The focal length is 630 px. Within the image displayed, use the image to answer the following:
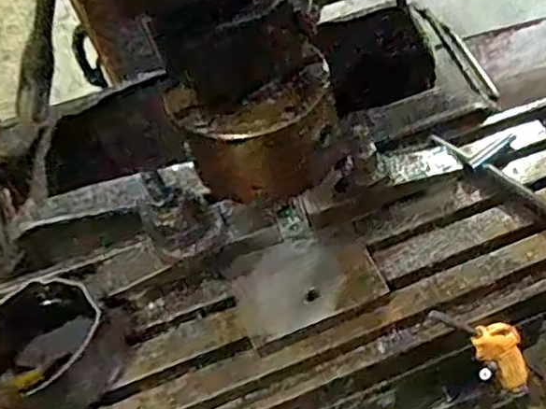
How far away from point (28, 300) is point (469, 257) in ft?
1.32

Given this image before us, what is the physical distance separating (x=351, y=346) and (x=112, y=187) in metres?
0.31

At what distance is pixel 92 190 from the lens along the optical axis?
72.2 centimetres

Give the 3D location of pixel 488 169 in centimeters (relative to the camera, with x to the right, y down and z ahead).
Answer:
(22.6, -3.9, 64.3)

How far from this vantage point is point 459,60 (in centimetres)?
79.7

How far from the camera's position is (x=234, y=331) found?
595 millimetres

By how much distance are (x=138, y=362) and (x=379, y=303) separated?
220 millimetres

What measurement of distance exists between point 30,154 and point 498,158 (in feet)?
1.79

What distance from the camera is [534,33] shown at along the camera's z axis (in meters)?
2.00

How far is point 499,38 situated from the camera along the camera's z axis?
6.484 ft

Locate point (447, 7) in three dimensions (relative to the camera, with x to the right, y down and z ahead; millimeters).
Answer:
(517, -586, 1869)

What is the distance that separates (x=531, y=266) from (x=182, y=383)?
1.113ft

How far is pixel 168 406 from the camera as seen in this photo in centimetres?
55.7

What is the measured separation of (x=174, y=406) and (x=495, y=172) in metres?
0.39

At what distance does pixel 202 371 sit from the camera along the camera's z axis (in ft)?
1.90

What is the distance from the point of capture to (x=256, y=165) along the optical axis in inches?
20.24

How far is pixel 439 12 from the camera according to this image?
6.153 feet

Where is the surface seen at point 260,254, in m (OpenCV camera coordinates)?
(-0.009, 0.050, 0.641)
